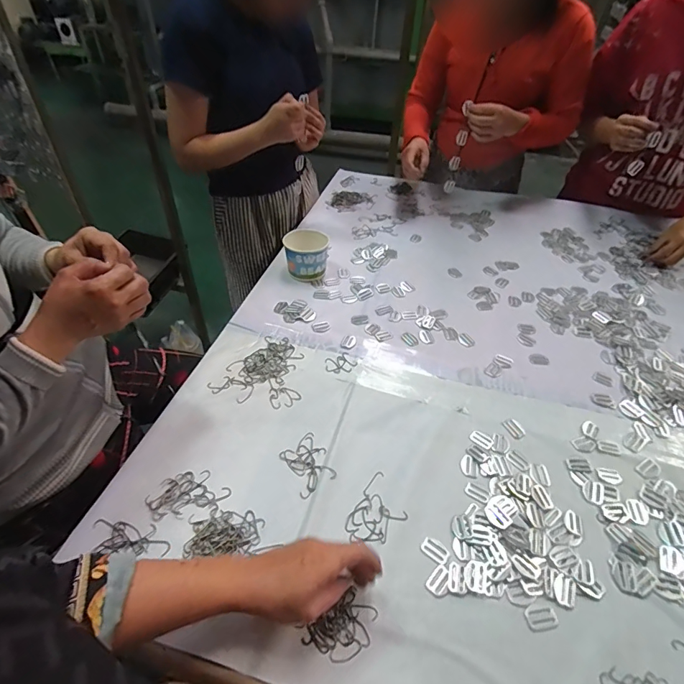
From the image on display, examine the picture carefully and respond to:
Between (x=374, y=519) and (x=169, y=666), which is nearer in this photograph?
(x=169, y=666)

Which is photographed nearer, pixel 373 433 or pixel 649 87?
pixel 373 433

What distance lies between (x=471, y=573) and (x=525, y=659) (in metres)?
0.09

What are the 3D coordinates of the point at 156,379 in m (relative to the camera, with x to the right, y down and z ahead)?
(-0.375, 0.075, 0.835)

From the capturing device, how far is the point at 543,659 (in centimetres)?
42.4

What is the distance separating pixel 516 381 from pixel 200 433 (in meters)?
0.52

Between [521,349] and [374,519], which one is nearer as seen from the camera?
[374,519]

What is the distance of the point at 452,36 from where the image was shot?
1.05 meters

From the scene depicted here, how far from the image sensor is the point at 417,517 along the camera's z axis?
52.4cm

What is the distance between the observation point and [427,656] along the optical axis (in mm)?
425

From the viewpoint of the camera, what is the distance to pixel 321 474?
56.1 cm

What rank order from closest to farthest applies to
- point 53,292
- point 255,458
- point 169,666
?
point 169,666 → point 53,292 → point 255,458

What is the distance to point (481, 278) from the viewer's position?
3.012 ft

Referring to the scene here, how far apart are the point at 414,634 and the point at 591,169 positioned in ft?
4.17

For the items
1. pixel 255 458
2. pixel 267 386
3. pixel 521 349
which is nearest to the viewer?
pixel 255 458

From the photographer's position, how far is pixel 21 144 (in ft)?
3.29

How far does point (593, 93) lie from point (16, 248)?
4.543 feet

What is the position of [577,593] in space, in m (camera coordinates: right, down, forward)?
(0.265, 0.284, 0.467)

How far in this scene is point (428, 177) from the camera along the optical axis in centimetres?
129.2

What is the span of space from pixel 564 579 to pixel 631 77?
1.19 meters

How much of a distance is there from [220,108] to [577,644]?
1.11 meters

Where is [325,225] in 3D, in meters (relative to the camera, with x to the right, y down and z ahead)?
(-0.042, -0.304, 1.077)

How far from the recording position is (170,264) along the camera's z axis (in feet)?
5.18
